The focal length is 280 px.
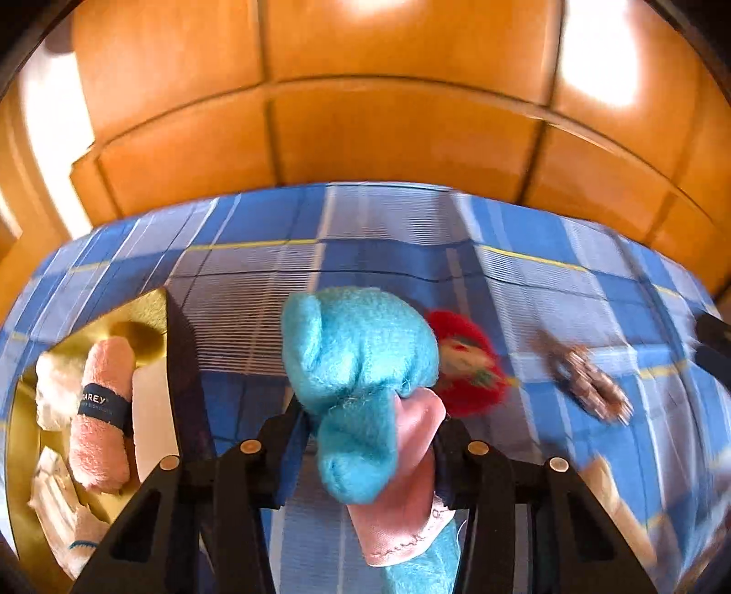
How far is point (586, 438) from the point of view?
15.0 cm

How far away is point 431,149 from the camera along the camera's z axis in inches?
12.66

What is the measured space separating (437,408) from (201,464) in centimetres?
8.4

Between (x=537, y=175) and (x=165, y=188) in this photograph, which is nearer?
(x=537, y=175)

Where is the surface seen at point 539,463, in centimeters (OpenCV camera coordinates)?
(11.8, 9.6, 14.3)

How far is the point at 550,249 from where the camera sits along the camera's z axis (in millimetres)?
281

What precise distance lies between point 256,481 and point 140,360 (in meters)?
0.195

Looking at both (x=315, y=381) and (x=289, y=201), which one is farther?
(x=289, y=201)

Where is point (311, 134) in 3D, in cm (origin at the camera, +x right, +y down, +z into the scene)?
(-6.9, -24.7, 31.3)

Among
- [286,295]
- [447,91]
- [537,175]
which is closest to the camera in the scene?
[286,295]

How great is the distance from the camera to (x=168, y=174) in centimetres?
34.0

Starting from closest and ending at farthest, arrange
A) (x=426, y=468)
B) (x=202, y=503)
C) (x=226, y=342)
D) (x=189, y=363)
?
(x=202, y=503)
(x=426, y=468)
(x=189, y=363)
(x=226, y=342)

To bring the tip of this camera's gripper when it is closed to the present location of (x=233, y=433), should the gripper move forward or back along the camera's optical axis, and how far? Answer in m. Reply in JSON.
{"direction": "forward", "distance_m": 0.032}

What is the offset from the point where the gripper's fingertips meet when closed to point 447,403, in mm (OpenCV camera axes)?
(49, 14, 22)

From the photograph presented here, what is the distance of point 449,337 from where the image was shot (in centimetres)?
18.0

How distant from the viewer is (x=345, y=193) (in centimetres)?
32.5

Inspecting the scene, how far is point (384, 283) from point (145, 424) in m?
0.221

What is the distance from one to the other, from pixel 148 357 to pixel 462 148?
43.2cm

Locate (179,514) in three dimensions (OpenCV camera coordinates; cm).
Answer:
(-4.8, 5.0, 4.8)

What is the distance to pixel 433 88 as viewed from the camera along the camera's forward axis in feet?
0.823

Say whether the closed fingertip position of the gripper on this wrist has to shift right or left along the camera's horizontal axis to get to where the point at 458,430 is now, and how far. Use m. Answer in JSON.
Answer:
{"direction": "right", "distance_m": 0.034}

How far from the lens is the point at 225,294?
23.5 cm

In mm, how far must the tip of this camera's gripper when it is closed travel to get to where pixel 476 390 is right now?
65

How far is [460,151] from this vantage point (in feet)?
1.044

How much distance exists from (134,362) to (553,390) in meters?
0.335

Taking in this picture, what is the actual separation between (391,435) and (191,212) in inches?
15.95

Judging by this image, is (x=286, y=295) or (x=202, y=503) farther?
(x=286, y=295)
